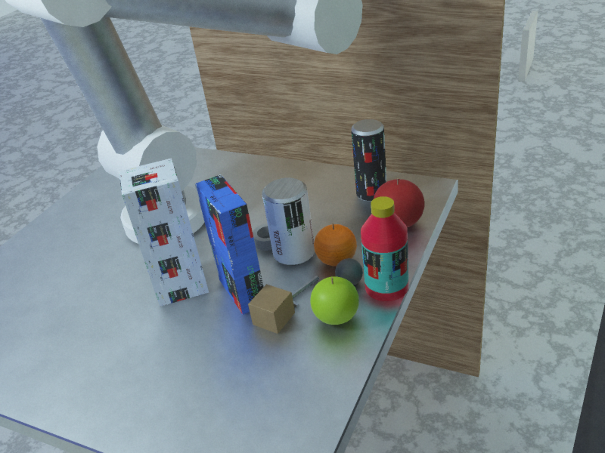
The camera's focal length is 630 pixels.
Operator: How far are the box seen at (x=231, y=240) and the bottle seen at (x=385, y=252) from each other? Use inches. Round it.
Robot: 8 inches
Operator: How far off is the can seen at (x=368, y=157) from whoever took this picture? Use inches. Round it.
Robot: 40 inches
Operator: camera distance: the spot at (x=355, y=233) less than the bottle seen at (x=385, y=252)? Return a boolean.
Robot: false
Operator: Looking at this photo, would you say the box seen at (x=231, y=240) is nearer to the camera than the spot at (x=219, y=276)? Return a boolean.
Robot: true
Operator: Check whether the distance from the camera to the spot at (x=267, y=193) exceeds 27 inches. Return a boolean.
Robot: true
